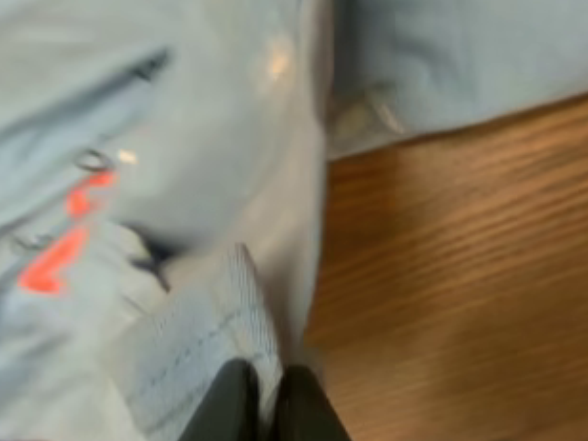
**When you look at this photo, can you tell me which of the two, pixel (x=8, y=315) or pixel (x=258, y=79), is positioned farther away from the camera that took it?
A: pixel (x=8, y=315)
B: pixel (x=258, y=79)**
A

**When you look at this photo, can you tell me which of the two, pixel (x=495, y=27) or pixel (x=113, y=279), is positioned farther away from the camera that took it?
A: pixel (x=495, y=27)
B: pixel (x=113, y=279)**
B

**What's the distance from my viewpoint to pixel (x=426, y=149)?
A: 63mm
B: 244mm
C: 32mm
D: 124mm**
B

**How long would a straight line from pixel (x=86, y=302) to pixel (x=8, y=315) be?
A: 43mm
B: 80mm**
A

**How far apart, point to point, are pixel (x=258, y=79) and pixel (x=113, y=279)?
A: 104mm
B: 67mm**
A

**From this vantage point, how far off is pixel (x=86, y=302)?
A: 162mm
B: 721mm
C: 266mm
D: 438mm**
C

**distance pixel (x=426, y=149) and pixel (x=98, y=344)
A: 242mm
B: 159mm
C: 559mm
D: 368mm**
B

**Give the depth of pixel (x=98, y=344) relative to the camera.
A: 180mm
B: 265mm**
B

